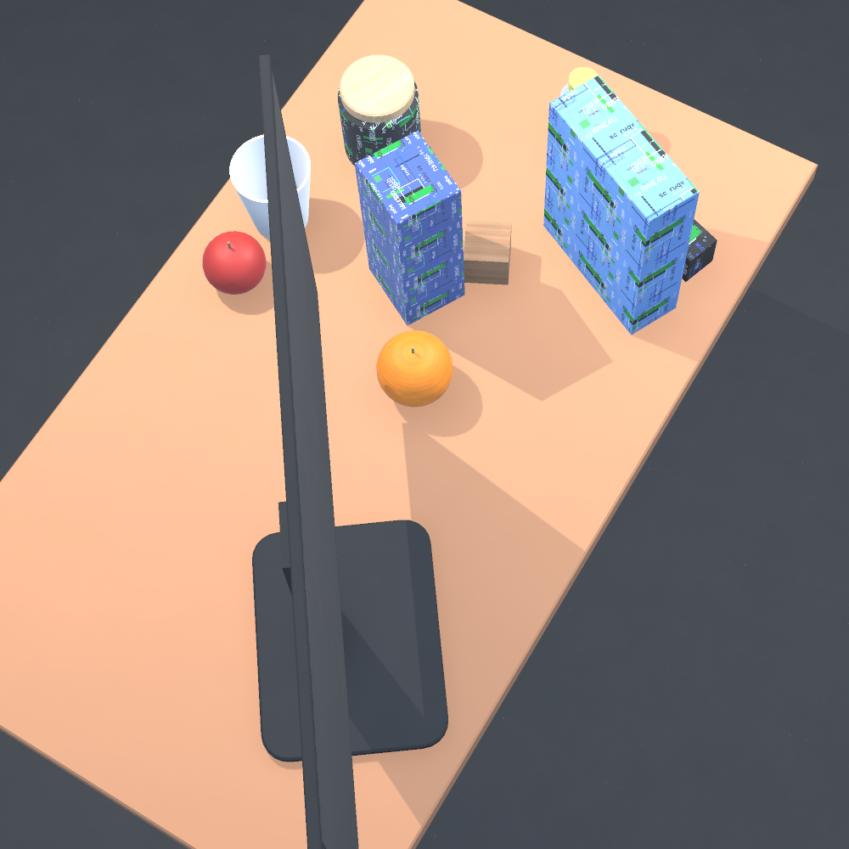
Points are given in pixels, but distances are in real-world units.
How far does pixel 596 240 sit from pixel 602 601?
0.83 metres

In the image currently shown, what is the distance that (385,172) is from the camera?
1525 millimetres

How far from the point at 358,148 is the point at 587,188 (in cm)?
27.8

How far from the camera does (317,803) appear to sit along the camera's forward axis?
98.3 centimetres

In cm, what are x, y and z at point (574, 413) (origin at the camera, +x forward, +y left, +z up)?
(163.2, -14.7, 1.1)

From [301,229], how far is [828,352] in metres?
1.29

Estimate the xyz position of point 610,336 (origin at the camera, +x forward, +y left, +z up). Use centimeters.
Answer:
(166.6, -18.6, 8.8)

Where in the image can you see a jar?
(377, 104)

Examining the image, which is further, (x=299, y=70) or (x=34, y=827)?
(x=299, y=70)

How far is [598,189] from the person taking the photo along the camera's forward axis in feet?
5.03

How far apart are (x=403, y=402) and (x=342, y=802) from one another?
0.52 m

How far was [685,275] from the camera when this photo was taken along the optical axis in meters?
1.68

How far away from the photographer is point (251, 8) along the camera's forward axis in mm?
2771

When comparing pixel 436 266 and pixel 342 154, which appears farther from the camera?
pixel 342 154

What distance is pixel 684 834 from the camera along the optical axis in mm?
2179

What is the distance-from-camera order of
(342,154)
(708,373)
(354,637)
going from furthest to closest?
(708,373) > (342,154) > (354,637)

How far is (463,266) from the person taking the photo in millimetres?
1668

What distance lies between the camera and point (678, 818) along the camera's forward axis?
218.7 centimetres
